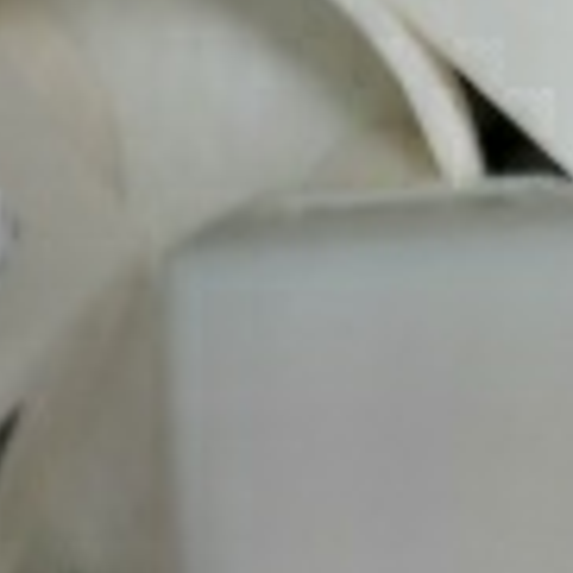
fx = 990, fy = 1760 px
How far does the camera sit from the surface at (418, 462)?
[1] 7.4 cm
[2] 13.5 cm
1

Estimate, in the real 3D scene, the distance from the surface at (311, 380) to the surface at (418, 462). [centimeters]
0.9 cm

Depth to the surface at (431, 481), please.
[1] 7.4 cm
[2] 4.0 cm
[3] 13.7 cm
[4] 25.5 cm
1

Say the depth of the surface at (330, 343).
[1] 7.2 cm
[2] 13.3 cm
1

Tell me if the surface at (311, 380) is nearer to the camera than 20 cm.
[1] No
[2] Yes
2

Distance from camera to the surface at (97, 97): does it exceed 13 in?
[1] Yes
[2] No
2

